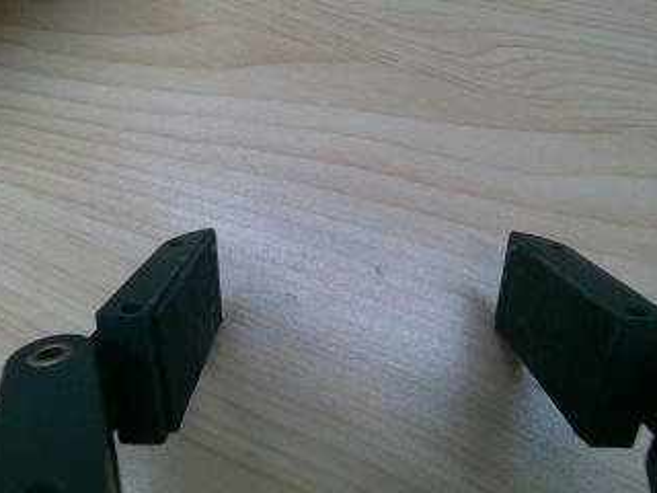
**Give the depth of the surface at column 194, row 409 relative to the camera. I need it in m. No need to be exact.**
0.10 m

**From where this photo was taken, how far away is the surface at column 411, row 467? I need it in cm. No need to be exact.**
9 cm

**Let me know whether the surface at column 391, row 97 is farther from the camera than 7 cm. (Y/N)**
Y

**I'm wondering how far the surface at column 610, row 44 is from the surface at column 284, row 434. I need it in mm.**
163 mm

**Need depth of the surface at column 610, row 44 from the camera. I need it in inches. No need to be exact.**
6 in

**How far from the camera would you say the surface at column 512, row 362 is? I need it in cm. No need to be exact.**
10 cm

